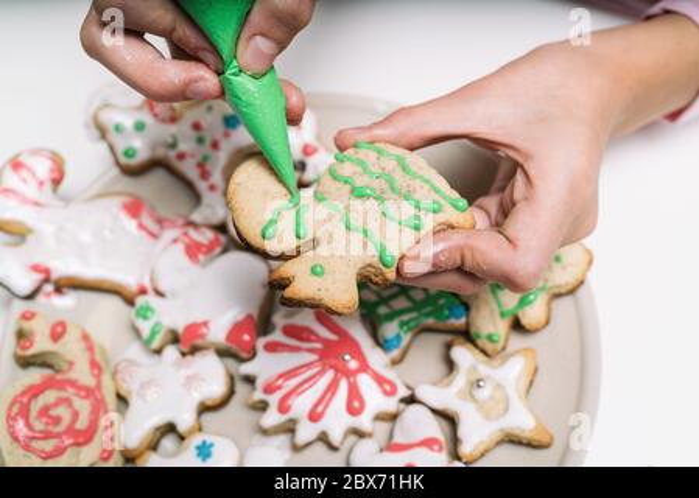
Q1. How wide do my fingers need to spread to hold the decorated sugar cookie near (x=343, y=221)? A rough figure will do.
A1. 0.06m

Q2. How broad is the star-shaped cookie near (x=488, y=400)? A rough figure will do.
A2. 0.05m

Q3. What length does the decorated sugar cookie near (x=343, y=221) have? A rough figure will do.
A3. 0.08m

